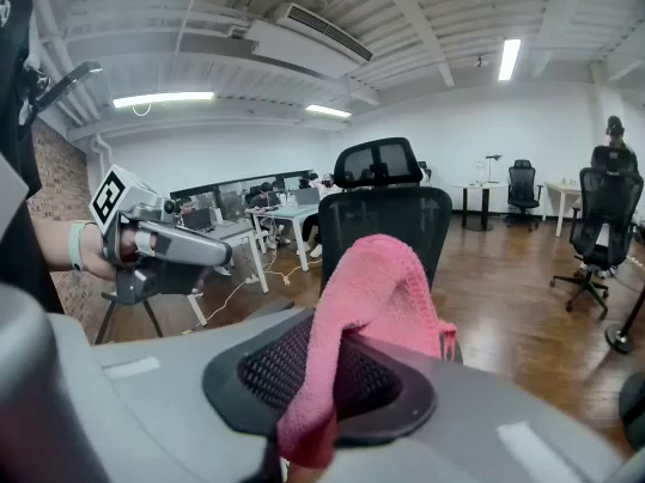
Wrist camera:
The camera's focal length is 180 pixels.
<question>What's the actual width across the headrest at 383,161? Reply in plain English.</question>
<answer>It's about 6.4 inches across.</answer>
<question>hey which is further back, the pink cloth or the headrest at 383,161
Reply in plain English.</question>
<answer>The headrest, by depth.</answer>
